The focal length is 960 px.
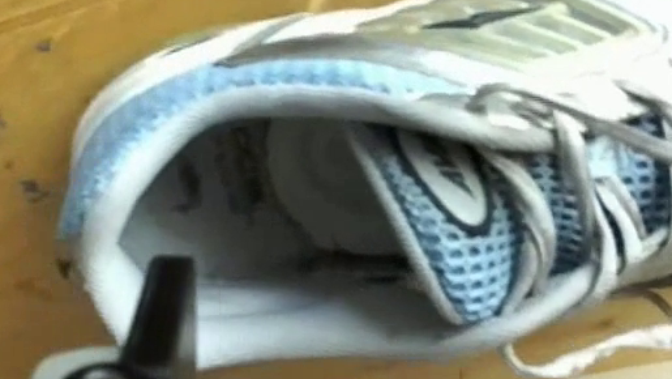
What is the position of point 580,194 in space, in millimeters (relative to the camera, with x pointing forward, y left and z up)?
(218, -54, -1)

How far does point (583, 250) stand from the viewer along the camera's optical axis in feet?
0.738

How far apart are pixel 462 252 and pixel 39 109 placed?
170 mm

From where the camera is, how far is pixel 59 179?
322 mm

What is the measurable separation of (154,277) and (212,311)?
0.105 meters

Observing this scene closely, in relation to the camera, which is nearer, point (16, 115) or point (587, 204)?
point (587, 204)

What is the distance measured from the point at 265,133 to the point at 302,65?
2.12 inches

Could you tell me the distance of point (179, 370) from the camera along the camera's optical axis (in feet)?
0.434

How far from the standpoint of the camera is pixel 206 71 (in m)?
0.237

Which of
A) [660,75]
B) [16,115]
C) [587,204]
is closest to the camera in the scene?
[587,204]

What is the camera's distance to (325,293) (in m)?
0.255

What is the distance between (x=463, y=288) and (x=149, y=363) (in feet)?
0.331

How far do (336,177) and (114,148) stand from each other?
0.064 meters

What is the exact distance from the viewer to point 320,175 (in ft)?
0.863

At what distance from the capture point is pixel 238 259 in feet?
0.943

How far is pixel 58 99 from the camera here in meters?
0.314

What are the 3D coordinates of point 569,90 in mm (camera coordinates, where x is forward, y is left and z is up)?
(223, -53, 22)

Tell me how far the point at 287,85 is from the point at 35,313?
16.0 centimetres

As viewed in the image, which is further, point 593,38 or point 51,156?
point 51,156

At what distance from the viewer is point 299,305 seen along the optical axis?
25.1cm

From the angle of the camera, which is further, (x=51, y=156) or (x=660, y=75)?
(x=51, y=156)

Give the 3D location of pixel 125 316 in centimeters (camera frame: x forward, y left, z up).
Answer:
(22.1, 4.9, -3.0)

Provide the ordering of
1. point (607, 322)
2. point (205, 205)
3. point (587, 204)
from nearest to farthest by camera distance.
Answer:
point (587, 204) → point (205, 205) → point (607, 322)
